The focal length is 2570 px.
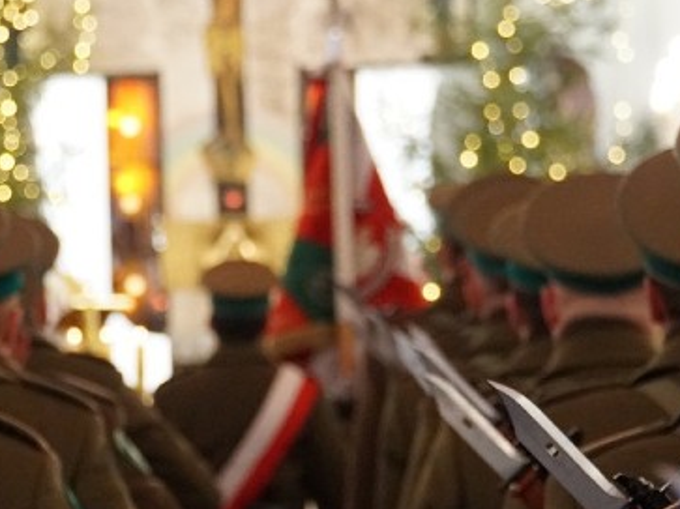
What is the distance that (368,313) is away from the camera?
32.0ft

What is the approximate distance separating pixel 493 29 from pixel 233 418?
12.1m

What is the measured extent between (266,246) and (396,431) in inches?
560

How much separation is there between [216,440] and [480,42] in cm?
1211

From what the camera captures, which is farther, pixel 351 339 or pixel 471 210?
pixel 351 339

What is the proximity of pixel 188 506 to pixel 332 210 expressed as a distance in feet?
16.2

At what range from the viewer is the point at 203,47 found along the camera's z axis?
22848 mm

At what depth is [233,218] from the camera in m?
22.7

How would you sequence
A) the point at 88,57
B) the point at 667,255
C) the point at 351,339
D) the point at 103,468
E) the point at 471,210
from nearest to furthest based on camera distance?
the point at 667,255 < the point at 103,468 < the point at 471,210 < the point at 351,339 < the point at 88,57

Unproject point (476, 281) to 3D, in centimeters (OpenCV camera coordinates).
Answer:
(45, 9, 855)

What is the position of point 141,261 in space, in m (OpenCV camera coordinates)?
(-1.73, 0.06, 22.32)

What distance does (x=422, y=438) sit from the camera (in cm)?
728

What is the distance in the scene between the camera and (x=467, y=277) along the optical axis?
8.96m

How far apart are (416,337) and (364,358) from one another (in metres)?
5.47

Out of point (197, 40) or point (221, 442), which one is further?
point (197, 40)

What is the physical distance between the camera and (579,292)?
5.15m

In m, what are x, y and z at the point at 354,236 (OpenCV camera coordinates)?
(0.07, -0.08, 11.80)

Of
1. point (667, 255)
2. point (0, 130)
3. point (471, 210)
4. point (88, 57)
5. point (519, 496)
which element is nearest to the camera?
point (519, 496)

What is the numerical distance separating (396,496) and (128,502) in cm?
328

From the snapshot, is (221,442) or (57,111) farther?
(57,111)

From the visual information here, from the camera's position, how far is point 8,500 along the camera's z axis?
4.02 metres

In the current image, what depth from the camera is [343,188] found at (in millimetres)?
11826

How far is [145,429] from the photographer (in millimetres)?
7024
